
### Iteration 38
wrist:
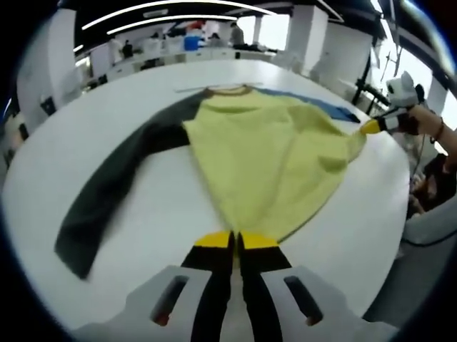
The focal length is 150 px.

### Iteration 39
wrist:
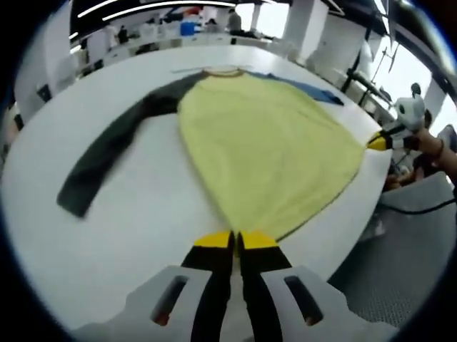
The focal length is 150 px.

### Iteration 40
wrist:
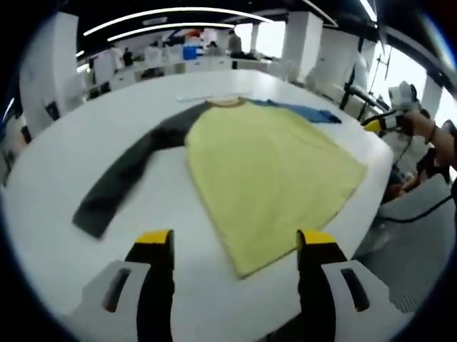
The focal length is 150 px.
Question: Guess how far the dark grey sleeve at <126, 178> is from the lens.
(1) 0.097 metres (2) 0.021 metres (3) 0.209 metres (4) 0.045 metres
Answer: 3

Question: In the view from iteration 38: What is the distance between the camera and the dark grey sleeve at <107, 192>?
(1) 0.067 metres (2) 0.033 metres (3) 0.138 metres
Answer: 3

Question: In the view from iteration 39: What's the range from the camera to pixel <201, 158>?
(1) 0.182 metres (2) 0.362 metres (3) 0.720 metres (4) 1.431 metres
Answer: 1

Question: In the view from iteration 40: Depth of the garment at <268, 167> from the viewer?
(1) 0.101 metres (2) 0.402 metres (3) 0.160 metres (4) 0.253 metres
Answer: 4

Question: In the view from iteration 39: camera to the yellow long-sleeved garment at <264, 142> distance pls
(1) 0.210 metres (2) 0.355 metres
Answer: 1

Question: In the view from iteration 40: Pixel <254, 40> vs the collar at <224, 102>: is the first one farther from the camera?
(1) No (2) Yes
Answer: 2

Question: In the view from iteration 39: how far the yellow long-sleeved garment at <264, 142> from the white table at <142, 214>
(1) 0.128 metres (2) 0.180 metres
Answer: 2

